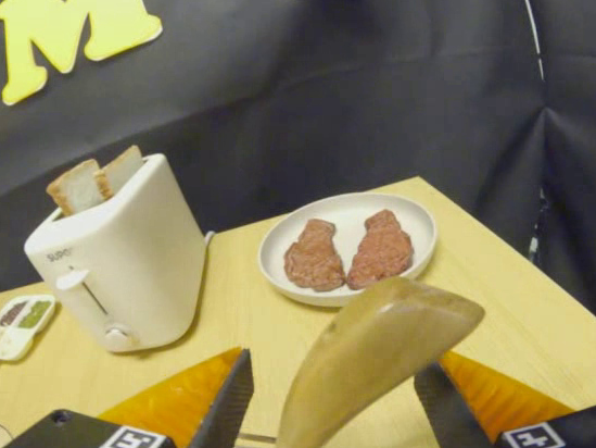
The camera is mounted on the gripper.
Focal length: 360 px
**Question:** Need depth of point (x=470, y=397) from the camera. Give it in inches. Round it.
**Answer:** ~4 inches

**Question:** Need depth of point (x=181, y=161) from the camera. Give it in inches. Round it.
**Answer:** ~22 inches

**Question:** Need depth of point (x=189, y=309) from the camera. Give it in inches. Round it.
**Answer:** ~13 inches

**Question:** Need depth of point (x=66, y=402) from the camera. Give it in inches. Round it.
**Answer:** ~10 inches

